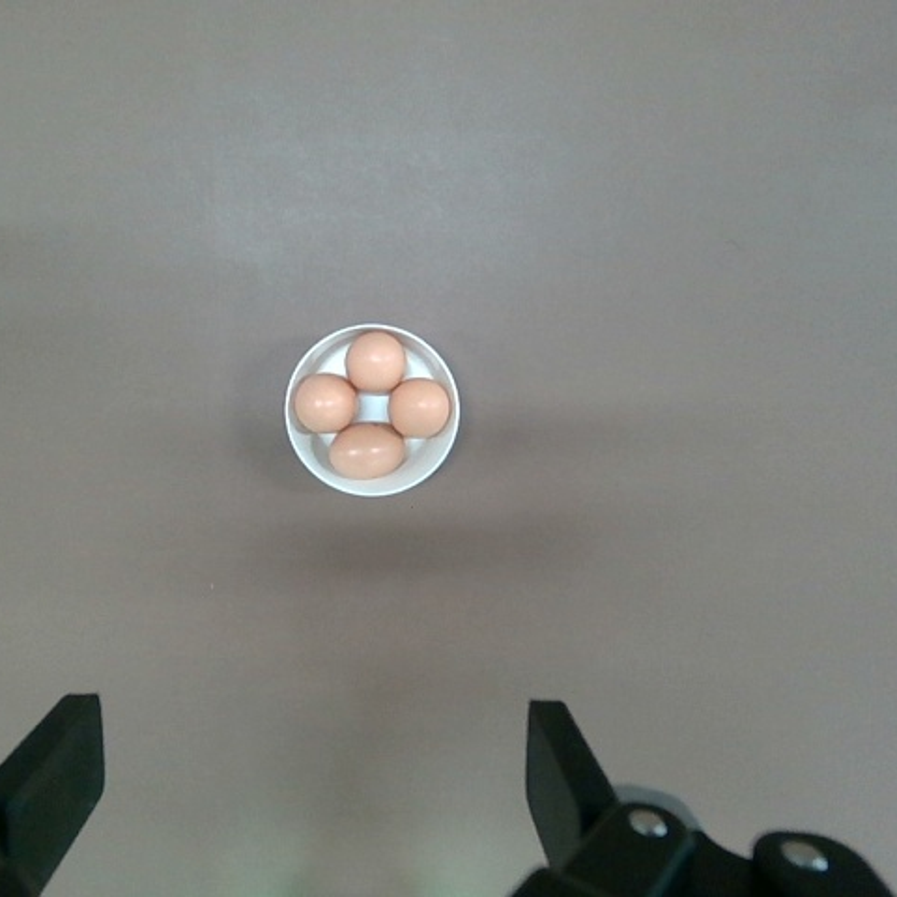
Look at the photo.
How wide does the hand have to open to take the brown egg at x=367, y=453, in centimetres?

I'd say 5.3 cm.

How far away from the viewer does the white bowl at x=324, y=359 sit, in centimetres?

That's 52.0 cm.

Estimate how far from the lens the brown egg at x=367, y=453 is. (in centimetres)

About 50.4 cm from the camera.

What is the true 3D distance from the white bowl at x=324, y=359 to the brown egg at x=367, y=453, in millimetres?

About 75 mm, straight-line.

